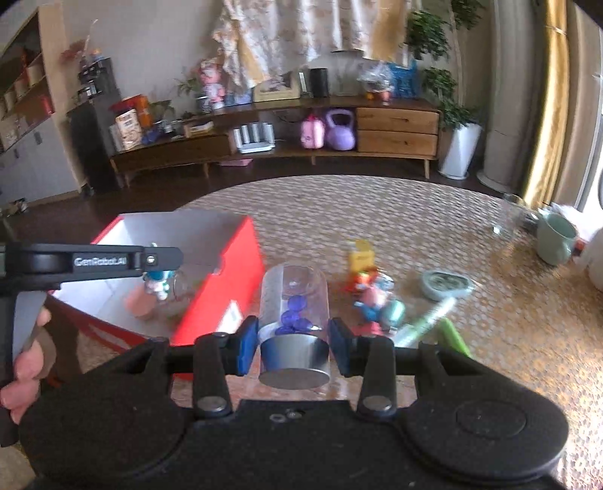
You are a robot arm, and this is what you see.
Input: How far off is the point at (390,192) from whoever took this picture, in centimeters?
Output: approx. 60.4 cm
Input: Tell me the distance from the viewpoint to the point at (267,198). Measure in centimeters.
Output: approx. 63.7 cm
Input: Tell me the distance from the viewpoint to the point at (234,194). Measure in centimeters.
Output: approx. 67.2 cm
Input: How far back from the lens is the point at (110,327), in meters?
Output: approx. 0.257 m
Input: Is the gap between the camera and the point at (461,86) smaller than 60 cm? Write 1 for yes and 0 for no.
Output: 0
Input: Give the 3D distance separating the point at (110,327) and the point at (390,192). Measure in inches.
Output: approx. 23.3 in
